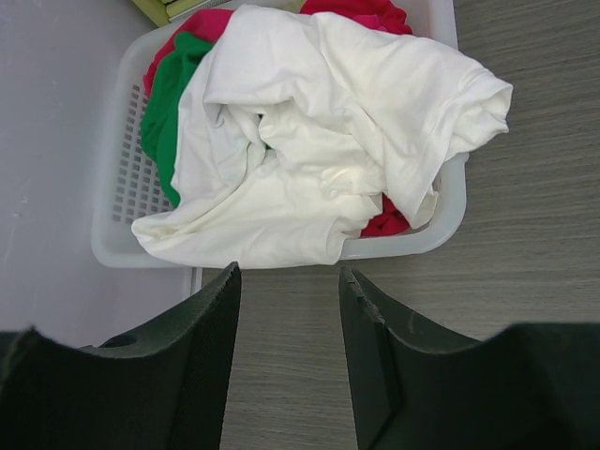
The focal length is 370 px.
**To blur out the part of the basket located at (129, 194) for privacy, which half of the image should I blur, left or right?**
Left

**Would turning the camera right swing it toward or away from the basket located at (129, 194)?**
Away from

